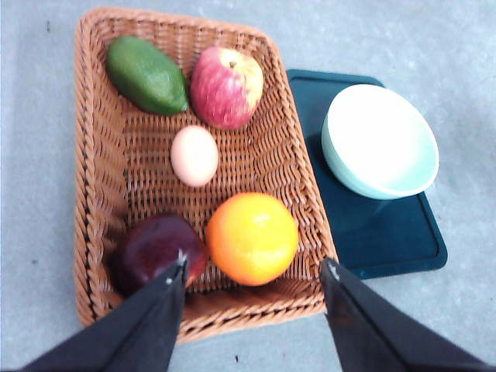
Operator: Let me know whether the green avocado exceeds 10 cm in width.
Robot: Nope.
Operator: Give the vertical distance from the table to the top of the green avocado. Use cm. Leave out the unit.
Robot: 6.9
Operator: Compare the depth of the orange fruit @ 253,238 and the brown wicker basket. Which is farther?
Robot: brown wicker basket
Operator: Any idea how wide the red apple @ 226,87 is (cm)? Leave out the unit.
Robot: 6.5
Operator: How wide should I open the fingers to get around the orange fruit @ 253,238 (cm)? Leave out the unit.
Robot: 7.3
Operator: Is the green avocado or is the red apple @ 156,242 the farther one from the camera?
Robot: green avocado
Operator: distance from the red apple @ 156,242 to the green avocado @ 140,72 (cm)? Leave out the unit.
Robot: 15.9
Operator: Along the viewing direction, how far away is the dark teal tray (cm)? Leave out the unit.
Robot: 39.5
